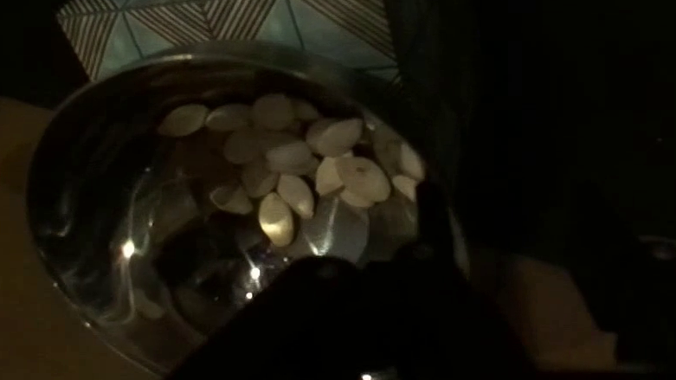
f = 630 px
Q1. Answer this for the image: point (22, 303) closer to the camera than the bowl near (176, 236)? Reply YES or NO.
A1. NO

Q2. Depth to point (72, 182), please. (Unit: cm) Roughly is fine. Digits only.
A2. 20

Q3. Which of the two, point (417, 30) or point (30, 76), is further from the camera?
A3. point (30, 76)

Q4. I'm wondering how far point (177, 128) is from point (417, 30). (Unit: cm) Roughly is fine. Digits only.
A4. 8

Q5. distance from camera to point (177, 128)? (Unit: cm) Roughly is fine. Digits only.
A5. 20

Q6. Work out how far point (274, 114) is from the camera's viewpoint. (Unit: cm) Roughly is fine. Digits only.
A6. 20

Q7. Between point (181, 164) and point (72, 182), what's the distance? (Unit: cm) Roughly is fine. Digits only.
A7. 3

